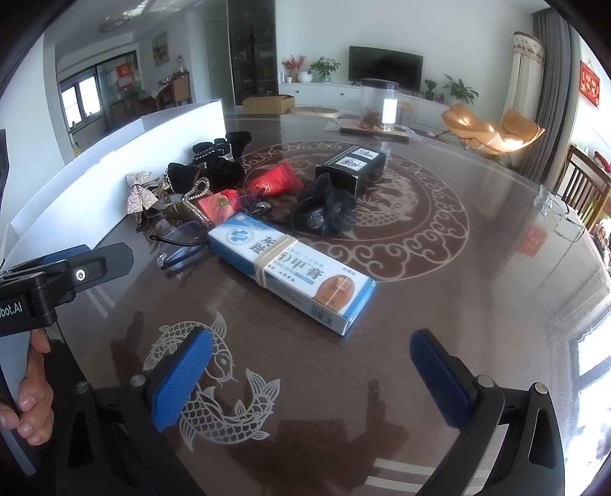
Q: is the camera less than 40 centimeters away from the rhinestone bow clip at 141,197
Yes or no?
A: Yes
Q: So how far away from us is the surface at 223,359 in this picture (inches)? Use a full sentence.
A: The surface at 223,359 lies at roughly 5.9 inches from the camera.
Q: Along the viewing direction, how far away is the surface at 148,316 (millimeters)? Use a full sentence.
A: The surface at 148,316 lies at roughly 169 millimeters from the camera.
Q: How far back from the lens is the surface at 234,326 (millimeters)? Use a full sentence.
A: From the lens, the surface at 234,326 is about 167 millimeters away.
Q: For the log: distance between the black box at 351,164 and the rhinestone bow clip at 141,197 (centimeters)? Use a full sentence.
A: From the black box at 351,164 to the rhinestone bow clip at 141,197 it is 27.0 centimeters.
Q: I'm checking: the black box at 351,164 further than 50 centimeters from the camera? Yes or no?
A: No
